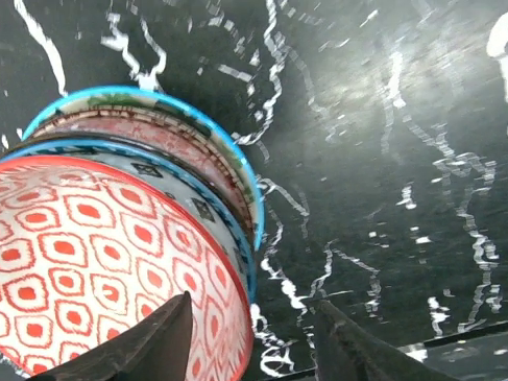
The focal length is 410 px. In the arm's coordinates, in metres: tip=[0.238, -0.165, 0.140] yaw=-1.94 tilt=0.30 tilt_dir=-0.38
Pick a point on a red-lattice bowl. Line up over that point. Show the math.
Red-lattice bowl: at (66, 248)
Going straight down, the gripper lands at: (251, 303)
Offset right in the image ≈ -0.085 m
Offset up in the image ≈ -0.002 m
Image right, in the arm's axes = (cos(yaw), sin(yaw)) = (cos(-1.94), sin(-1.94)) = (-0.361, -0.933)
Image up, in the arm's axes = (-sin(yaw), cos(yaw)) = (0.933, -0.361)
Move = offset right × image right + offset up × image up = -0.085 × (-0.361, -0.933) + (-0.002) × (0.933, -0.361) = (0.029, 0.080) m
New position = tip + move = (0.238, -0.165) + (0.029, 0.080) = (0.267, -0.085) m
Length of the move = √(0.029² + 0.080²) = 0.085 m
Lined up before the move (within 0.02 m)? 0.085 ≥ 0.02, so no
